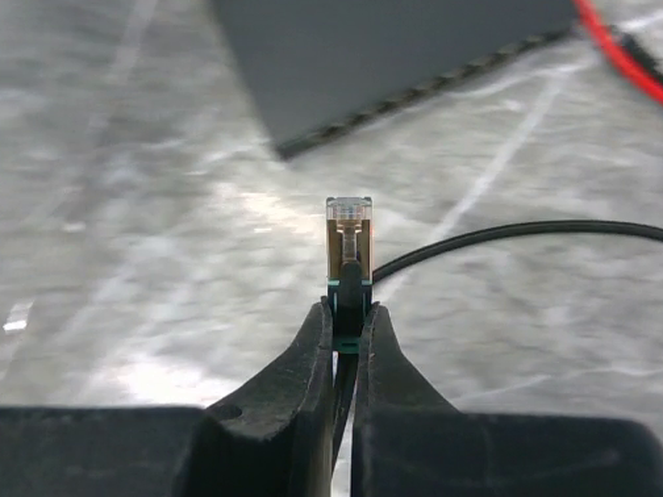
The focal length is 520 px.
[INFO] pixel column 230, row 402 distance to camera: 3.2 inches
[INFO] 3D distance between pixel column 322, row 282 and pixel column 219, row 367: 2.6 inches
[INFO] camera range to pixel column 368, row 378: 3.6 inches
[INFO] pixel column 608, row 159 distance to camera: 9.7 inches
